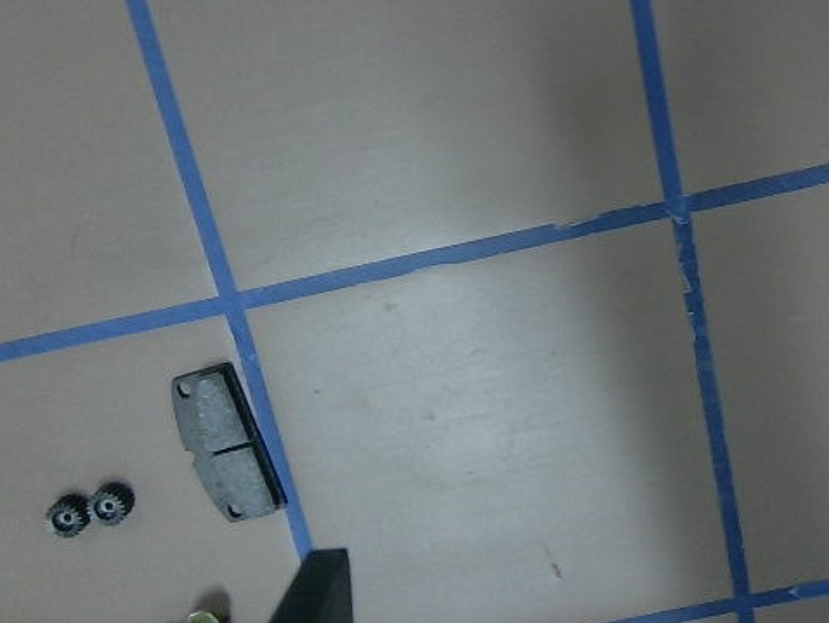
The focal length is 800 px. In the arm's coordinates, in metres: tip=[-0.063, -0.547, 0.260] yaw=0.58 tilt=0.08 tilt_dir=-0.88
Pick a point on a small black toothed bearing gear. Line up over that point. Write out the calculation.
Small black toothed bearing gear: pixel (113, 500)
Where the gripper would land: (550, 286)
Offset right in the picture ≈ -0.244 m
Offset up in the picture ≈ -0.114 m
Picture right, in the arm's axes = (cos(yaw), sin(yaw)) = (cos(0.58), sin(0.58)) = (0.836, 0.548)
Picture up, in the arm's axes = (-sin(yaw), cos(yaw)) = (-0.548, 0.836)
Move = offset right · picture right + offset up · picture up = -0.244 · (0.836, 0.548) + (-0.114) · (-0.548, 0.836) = (-0.142, -0.229) m
Goal = tip + move = (-0.063, -0.547) + (-0.142, -0.229) = (-0.205, -0.776) m
Length of the move = √((-0.142)² + (-0.229)²) = 0.269 m
Lined up already (within 0.02 m)? 0.269 ≥ 0.02, so no
